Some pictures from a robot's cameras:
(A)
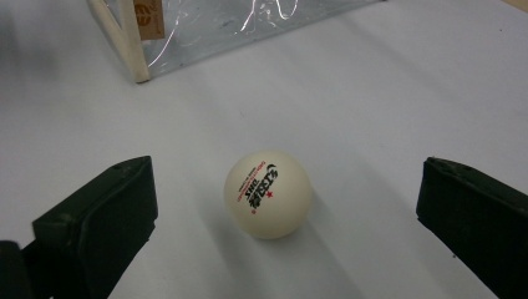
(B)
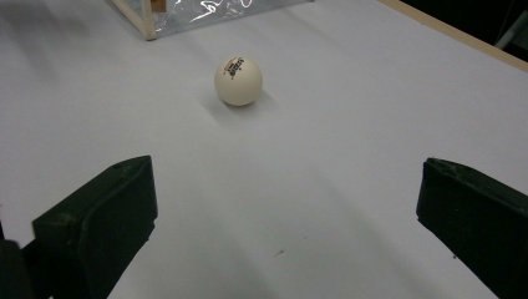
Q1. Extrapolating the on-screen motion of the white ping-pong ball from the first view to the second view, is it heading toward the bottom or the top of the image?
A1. the top

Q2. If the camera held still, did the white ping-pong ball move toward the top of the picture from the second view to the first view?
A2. no

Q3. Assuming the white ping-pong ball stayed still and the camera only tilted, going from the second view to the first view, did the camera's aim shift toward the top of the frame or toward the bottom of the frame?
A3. toward the top of the frame

